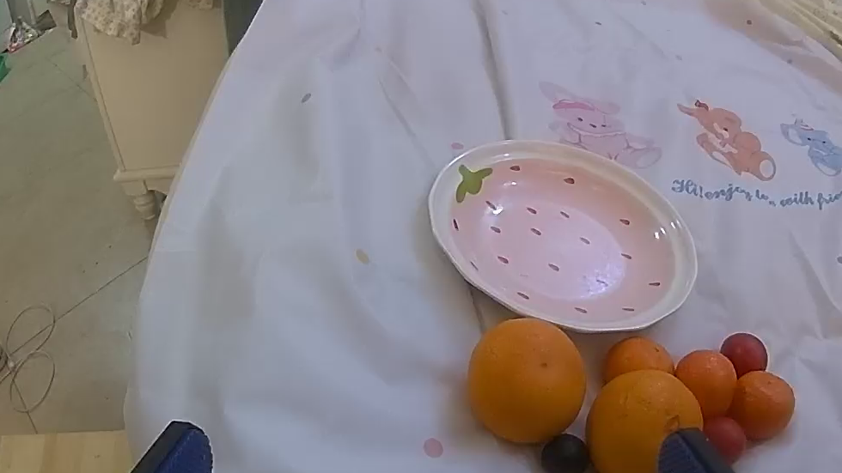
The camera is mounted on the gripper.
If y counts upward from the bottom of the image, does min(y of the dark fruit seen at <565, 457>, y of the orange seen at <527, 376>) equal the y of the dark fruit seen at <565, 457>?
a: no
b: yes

b

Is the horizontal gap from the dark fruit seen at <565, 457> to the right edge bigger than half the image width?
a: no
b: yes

a

